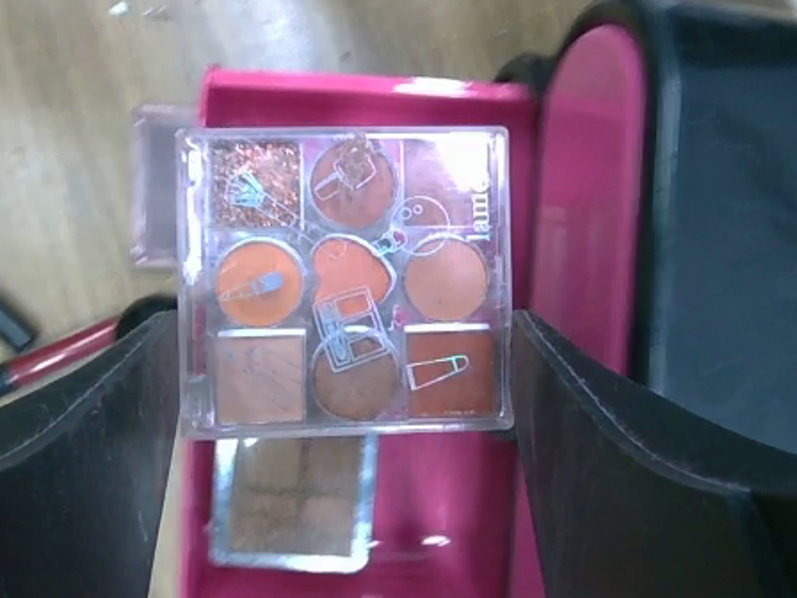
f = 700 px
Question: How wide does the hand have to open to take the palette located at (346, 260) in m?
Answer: 0.069 m.

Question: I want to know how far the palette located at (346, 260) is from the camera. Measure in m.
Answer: 0.147 m.

